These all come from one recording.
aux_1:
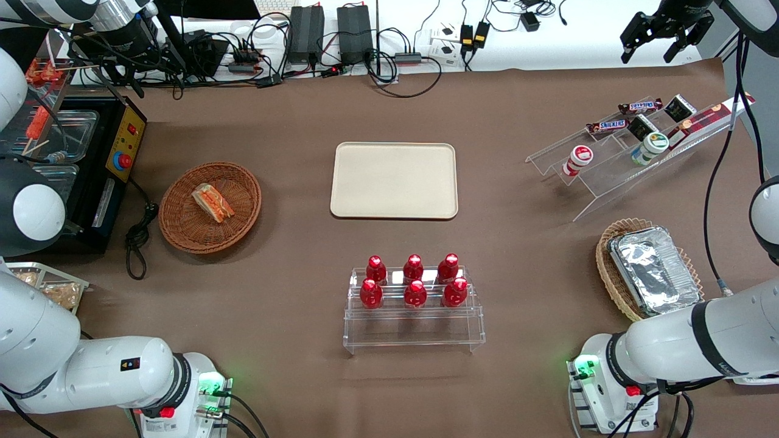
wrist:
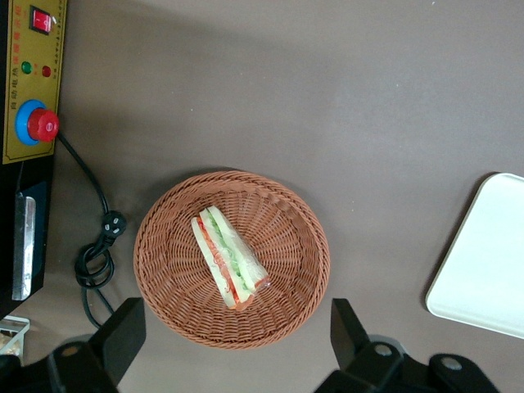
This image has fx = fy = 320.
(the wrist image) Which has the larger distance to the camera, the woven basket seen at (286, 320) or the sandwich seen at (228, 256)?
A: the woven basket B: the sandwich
A
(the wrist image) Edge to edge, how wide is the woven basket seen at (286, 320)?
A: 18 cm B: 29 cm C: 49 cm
B
